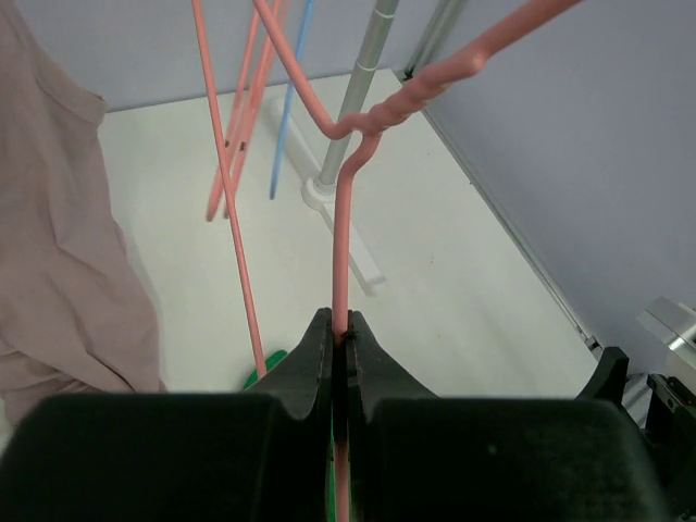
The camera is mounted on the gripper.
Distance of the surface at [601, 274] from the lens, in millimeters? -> 723 millimeters
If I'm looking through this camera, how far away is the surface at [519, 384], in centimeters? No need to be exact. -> 63 centimeters
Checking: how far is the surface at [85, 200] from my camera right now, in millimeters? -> 440 millimeters
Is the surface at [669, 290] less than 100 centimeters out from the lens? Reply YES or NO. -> YES
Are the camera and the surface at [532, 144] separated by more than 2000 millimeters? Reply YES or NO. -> NO
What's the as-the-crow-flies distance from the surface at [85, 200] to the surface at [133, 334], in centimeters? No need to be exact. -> 16 centimeters
